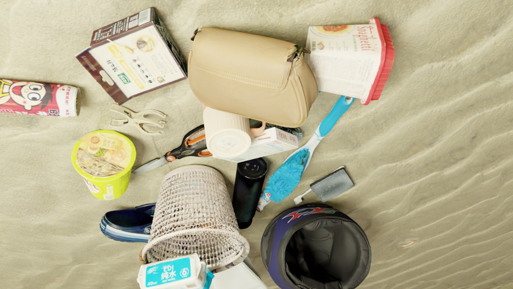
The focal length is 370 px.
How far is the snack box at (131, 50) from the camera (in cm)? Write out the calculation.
Edge pixels: (90, 74), (173, 39)
Actual span across the line of sight ≈ 14.0 cm
Span in pixels = sqrt((173 - 90)^2 + (74 - 39)^2) = 90 px
Distance = focal length * actual span / span in pixels = 370 * 14.0 / 90 = 57.6 cm
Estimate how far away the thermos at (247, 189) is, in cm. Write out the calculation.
Edge pixels: (253, 159), (243, 229)
Actual span across the line of sight ≈ 17.3 cm
Span in pixels = sqrt((253 - 243)^2 + (229 - 159)^2) = 71 px
Distance = focal length * actual span / span in pixels = 370 * 17.3 / 71 = 90.2 cm
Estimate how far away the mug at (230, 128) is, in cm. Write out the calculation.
Edge pixels: (205, 129), (264, 129)
Actual span across the line of sight ≈ 10.9 cm
Span in pixels = 264 - 205 = 59 px
Distance = focal length * actual span / span in pixels = 370 * 10.9 / 59 = 68.4 cm
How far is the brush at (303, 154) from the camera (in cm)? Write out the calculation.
Edge pixels: (354, 100), (265, 201)
Actual span across the line of sight ≈ 29.2 cm
Span in pixels = sqrt((354 - 265)^2 + (201 - 100)^2) = 135 px
Distance = focal length * actual span / span in pixels = 370 * 29.2 / 135 = 80.0 cm
